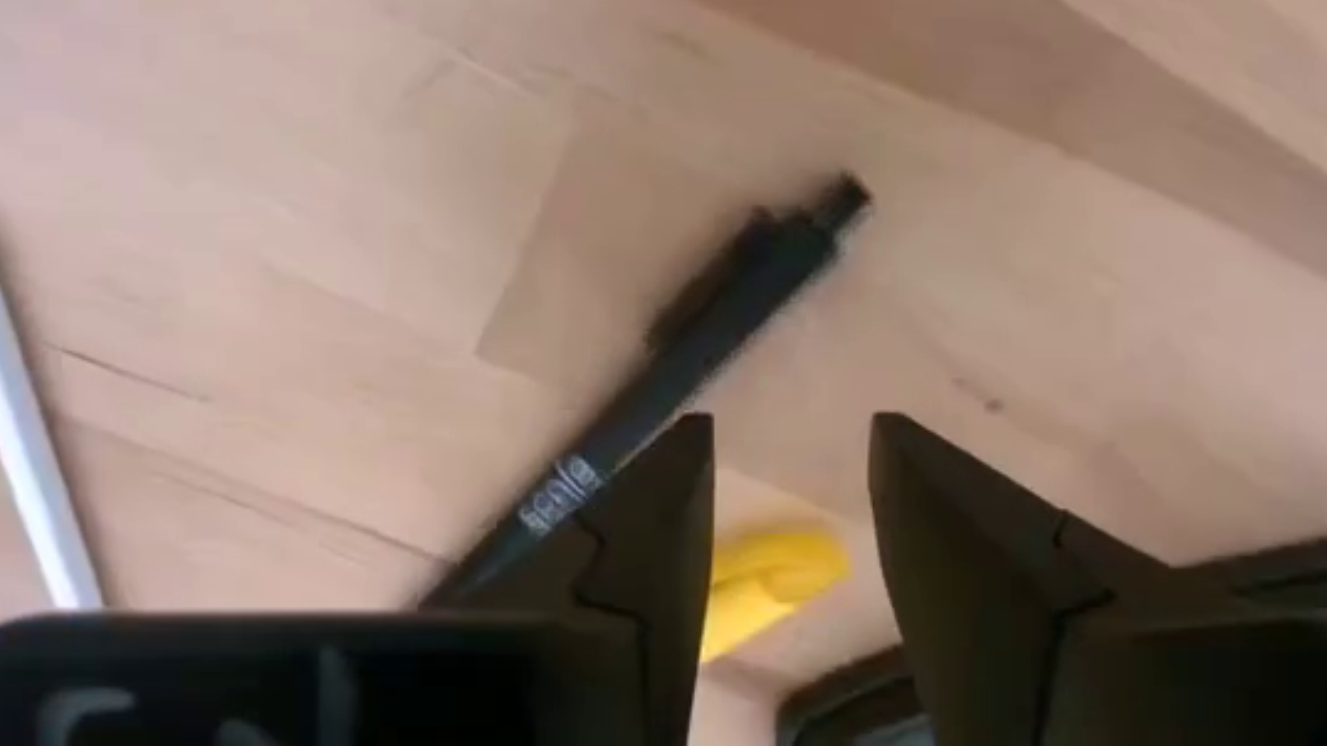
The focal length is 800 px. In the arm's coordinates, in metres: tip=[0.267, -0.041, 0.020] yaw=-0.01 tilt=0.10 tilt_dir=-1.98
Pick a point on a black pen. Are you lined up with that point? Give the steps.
Black pen: pixel (683, 381)
Spot straight below the gripper: (798, 346)
Error right in the picture ≈ -0.019 m
Error up in the picture ≈ -0.005 m
Picture right, in the arm's axes = (cos(yaw), sin(yaw)) = (cos(-0.01), sin(-0.01)) = (1.000, -0.010)
Picture up, in the arm's axes = (-sin(yaw), cos(yaw)) = (0.010, 1.000)
Move = error right · picture right + error up · picture up = -0.019 · (1.000, -0.010) + (-0.005) · (0.010, 1.000) = (-0.019, -0.005) m
New position = tip + move = (0.267, -0.041) + (-0.019, -0.005) = (0.248, -0.046) m
Length of the move = √((-0.019)² + (-0.005)²) = 0.01965 m
Lined up (within 0.02 m)? 0.01965 < 0.02, so yes
